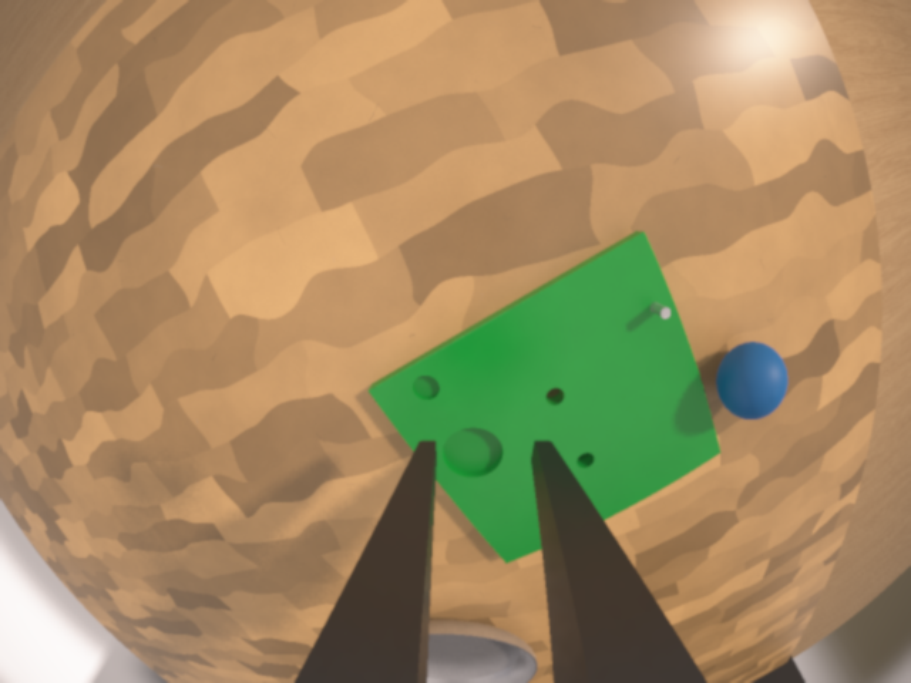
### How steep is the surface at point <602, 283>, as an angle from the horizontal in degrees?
0

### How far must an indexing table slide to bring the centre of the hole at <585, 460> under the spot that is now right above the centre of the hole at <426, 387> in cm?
9

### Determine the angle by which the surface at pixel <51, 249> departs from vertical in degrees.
90

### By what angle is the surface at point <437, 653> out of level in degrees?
0

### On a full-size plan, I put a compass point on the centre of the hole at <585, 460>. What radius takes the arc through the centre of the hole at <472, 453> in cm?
6

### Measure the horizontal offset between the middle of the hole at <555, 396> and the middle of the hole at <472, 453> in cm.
5

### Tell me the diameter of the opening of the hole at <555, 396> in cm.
1

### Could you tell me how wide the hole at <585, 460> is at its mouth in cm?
1

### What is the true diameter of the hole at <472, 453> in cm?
3

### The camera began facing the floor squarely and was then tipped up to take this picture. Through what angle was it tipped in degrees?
18

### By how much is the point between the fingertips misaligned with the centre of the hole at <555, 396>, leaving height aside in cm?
3

